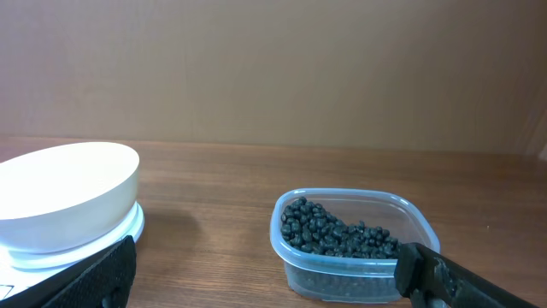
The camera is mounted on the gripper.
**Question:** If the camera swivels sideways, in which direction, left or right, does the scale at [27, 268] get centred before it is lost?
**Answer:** left

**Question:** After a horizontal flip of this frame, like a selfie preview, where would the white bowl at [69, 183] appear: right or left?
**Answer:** right

